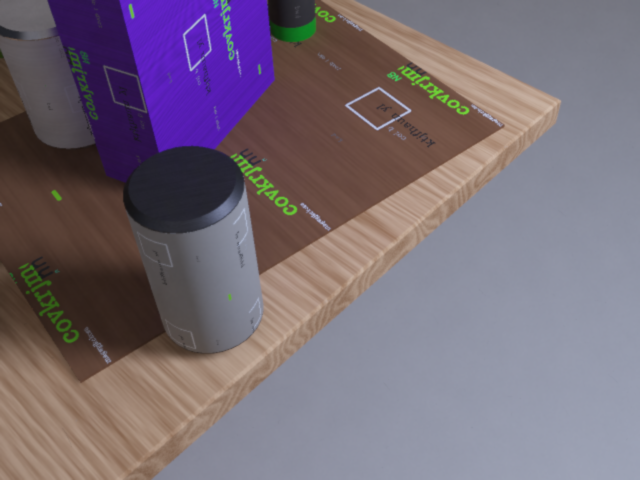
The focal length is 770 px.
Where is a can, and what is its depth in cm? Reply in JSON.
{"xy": [197, 246], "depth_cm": 40.8}
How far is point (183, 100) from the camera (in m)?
0.550
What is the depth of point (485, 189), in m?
1.498
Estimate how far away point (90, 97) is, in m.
0.535
